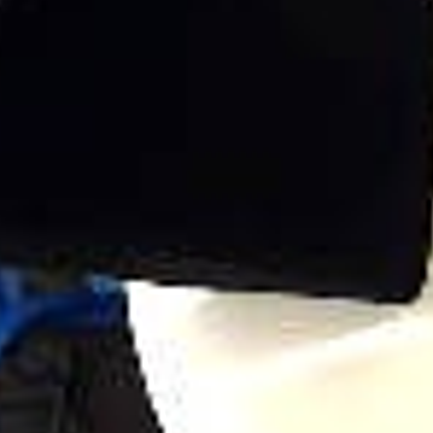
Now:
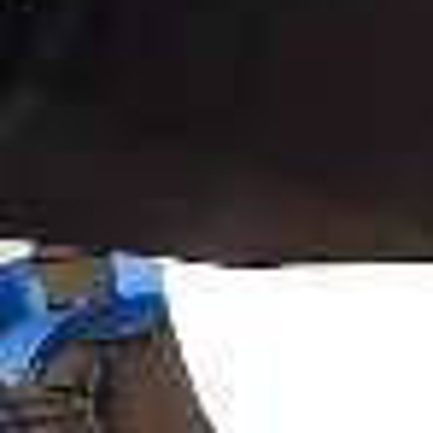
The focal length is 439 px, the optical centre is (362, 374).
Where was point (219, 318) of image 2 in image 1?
[173, 333]
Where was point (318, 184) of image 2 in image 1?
[236, 244]
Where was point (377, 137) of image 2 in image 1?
[304, 191]
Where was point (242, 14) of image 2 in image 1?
[155, 80]
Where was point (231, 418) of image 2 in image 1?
[180, 432]
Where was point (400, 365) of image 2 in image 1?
[339, 397]
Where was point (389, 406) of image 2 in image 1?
out of view
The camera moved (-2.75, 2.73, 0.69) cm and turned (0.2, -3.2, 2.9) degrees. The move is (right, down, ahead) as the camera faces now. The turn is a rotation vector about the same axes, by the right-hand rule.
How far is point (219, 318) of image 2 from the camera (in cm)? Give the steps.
Same point in image 1: (173, 333)
Lens distortion: too large to triangulate
Depth by eye ≈ 46.8 cm
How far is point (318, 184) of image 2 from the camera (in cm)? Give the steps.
Same point in image 1: (236, 244)
Lens distortion: too large to triangulate
Depth by eye ≈ 17.4 cm
